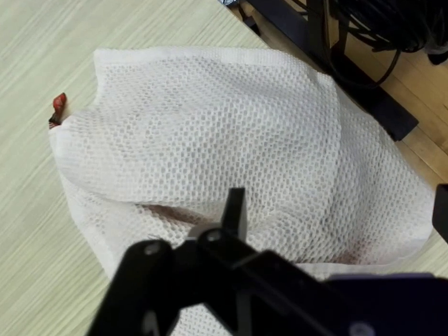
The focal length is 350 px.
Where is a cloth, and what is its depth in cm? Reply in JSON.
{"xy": [214, 135], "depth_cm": 27.2}
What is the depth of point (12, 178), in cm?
34.5
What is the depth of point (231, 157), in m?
0.28
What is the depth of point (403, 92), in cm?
101.2
